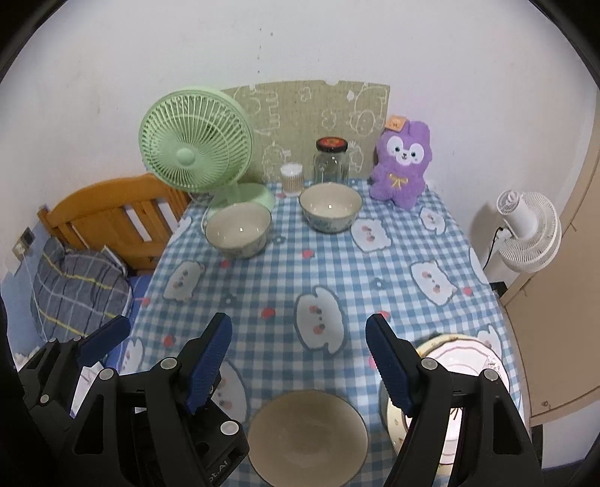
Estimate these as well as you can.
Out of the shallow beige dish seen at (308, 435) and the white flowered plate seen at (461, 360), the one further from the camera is the white flowered plate.
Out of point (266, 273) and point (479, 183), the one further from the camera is point (479, 183).
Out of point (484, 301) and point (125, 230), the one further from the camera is point (125, 230).
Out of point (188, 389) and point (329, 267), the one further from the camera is point (329, 267).
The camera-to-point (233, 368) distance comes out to 0.302 m.
